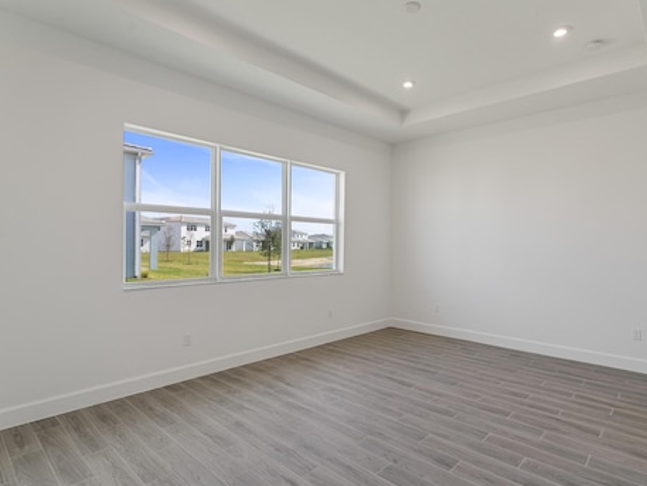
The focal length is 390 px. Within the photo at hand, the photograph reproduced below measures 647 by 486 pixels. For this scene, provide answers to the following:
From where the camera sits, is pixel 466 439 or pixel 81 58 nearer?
pixel 466 439

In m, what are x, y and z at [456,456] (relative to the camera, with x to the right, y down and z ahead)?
(0.85, 1.35, 2.38)

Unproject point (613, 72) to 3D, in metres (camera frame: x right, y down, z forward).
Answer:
(2.74, -1.60, 3.36)

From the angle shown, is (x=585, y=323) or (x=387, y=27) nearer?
(x=387, y=27)

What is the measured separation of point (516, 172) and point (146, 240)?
169 inches

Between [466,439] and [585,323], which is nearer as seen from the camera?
[466,439]

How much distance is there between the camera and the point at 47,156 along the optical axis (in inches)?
124

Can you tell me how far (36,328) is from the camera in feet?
10.2

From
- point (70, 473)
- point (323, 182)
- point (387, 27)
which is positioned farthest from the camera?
point (323, 182)

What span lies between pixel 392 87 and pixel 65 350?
4043 millimetres

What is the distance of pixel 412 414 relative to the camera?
3.00m

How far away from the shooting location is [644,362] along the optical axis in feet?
12.1

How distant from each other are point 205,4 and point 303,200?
2525 mm

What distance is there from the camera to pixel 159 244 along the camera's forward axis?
3878 millimetres

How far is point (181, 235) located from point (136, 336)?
101cm

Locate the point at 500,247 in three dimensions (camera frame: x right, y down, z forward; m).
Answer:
(2.34, 0.05, 4.86)

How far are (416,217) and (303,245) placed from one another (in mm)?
1883

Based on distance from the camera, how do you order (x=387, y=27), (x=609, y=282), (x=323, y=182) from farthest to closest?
(x=323, y=182) > (x=609, y=282) > (x=387, y=27)

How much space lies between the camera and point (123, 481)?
230cm

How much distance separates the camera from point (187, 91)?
12.7 ft

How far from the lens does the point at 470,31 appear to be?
125 inches

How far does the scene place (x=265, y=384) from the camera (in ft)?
12.2

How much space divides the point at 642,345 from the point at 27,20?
242 inches
